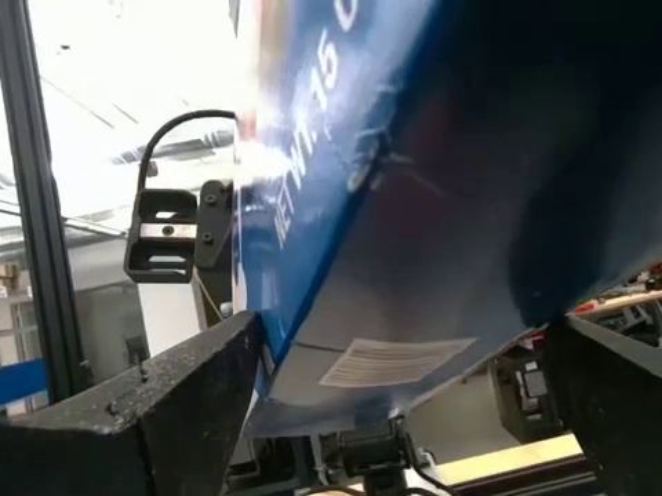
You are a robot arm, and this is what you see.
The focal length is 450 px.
Prompt: Please report the distance between the lens and the surface at 330,466. I need it in centimeters. Round it.
Response: 55

Prompt: Range to the surface at 269,354, in centimeters? Round it.
Response: 10

Prompt: The surface at 133,81: more than 200 centimetres from the lens or not?
Response: yes

Prompt: how far apart the surface at 98,193 and the surface at 330,466
I need it in centimeters. Round it.
Response: 383

Prompt: From where the camera stands, is the surface at 390,153 or the surface at 98,193 closer?
Response: surface at 390,153

Prompt: Tell me the distance from the viewpoint to the surface at 117,389. I need it in centimeters. Round it.
Response: 7

Prompt: What is the distance between the camera and the surface at 286,185, in centimeters? Round it.
Response: 9

